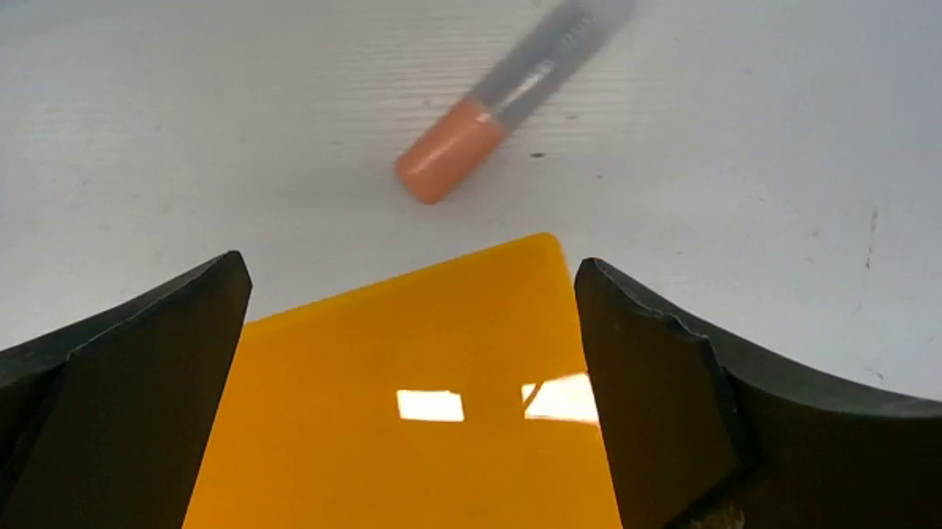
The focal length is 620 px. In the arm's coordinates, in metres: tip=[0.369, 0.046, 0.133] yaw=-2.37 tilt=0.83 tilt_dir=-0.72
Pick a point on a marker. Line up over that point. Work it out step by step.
Marker: at (514, 109)
Spot straight below the gripper: (446, 227)
Error right in the image ≈ 0.028 m
Error up in the image ≈ 0.048 m
Image right, in the arm's axes = (cos(yaw), sin(yaw)) = (cos(-2.37), sin(-2.37)) = (-0.717, -0.697)
Image up, in the arm's axes = (-sin(yaw), cos(yaw)) = (0.697, -0.717)
Move = error right × image right + error up × image up = 0.028 × (-0.717, -0.697) + 0.048 × (0.697, -0.717) = (0.013, -0.054) m
Goal = tip + move = (0.369, 0.046) + (0.013, -0.054) = (0.382, -0.008) m
Distance to move = √(0.013² + (-0.054)²) = 0.056 m
Lined up already (within 0.02 m)? 0.056 ≥ 0.02, so no
